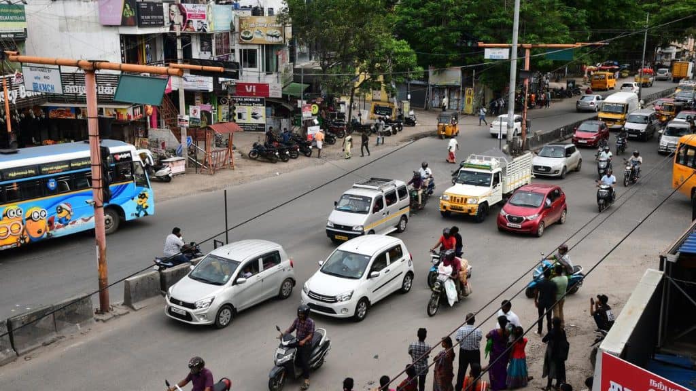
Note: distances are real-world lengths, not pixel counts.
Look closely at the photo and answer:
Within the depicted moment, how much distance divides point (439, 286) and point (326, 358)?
3379mm

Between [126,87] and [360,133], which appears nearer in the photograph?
[126,87]

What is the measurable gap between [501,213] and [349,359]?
33.7 feet

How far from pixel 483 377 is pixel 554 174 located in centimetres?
1904

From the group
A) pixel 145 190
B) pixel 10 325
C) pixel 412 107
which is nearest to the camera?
pixel 10 325

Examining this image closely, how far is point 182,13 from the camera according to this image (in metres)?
33.3

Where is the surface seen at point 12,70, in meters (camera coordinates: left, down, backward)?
(13.87, -5.19, -27.55)

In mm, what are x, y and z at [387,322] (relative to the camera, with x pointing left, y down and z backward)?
(-887, 2828, -14859)

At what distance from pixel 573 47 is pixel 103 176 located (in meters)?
24.0

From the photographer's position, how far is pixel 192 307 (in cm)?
1391

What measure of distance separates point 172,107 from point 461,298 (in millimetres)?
23715

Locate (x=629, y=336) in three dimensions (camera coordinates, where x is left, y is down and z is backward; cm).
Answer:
(-337, 169, -797)

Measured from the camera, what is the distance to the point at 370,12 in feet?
129

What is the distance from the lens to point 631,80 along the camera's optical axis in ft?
252

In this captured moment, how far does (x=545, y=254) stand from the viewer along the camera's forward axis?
64.3 feet

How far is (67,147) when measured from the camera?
1980 centimetres

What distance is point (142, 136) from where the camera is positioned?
31656 millimetres

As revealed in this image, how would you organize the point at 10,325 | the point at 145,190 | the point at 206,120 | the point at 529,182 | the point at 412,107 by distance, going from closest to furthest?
the point at 10,325
the point at 145,190
the point at 529,182
the point at 206,120
the point at 412,107

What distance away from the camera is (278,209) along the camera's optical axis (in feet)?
78.9

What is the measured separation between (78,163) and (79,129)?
12513 millimetres

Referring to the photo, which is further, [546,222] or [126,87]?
[546,222]

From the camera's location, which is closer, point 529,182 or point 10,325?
point 10,325

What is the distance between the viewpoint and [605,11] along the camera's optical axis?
5825cm
